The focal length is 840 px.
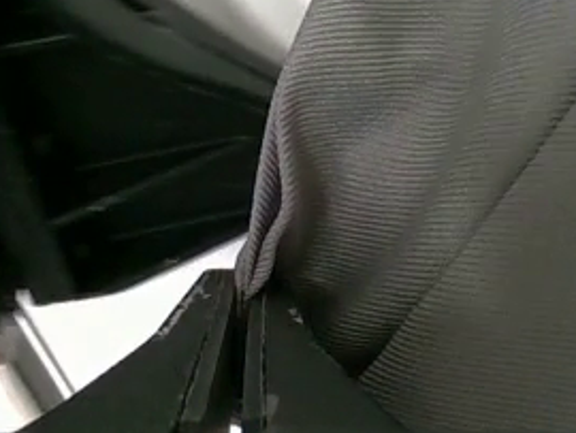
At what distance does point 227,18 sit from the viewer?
0.760 feet

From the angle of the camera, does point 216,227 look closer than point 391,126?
No

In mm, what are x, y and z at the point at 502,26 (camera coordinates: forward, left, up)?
(161, -41, 37)

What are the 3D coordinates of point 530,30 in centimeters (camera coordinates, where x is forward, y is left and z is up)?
(15.9, -4.6, 3.6)

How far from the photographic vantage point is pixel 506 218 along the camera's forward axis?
16.9 centimetres

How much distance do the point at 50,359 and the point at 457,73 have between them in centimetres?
21.9

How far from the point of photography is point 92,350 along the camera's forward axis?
306 millimetres

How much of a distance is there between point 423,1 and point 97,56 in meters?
0.07

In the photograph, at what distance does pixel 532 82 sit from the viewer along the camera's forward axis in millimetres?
162

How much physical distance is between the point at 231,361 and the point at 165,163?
84 mm

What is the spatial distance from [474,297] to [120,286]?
0.09 m

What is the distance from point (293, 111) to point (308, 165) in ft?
0.03

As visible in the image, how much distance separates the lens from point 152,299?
280mm

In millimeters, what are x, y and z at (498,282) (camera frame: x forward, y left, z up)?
(169, -42, -13)

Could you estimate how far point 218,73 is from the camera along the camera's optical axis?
18.5cm

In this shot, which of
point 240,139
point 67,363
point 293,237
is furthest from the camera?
point 67,363

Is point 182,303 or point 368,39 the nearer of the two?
point 182,303

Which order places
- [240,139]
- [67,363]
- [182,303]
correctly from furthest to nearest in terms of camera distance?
[67,363]
[240,139]
[182,303]

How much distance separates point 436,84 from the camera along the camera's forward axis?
162 mm

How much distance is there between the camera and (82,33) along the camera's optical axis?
17.1 centimetres

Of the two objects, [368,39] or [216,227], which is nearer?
[368,39]

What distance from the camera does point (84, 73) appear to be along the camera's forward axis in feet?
0.58
